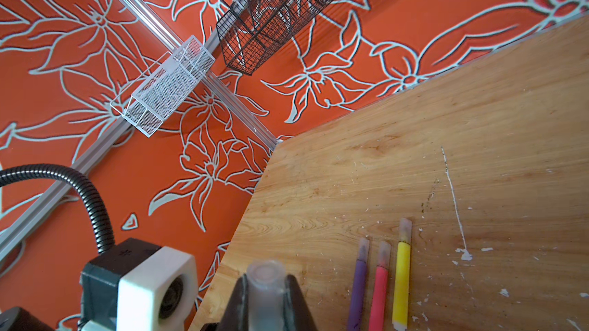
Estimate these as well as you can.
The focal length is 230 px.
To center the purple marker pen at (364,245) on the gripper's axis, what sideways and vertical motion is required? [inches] Right 6.2 inches; down 7.6 inches
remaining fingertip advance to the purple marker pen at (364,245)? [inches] Approx. 8.0 inches
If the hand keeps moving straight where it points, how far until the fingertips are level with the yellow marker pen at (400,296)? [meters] Approx. 0.116 meters
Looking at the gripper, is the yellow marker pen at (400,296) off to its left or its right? Right
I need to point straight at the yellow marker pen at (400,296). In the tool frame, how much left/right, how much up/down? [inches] Right 6.6 inches; down 7.2 inches
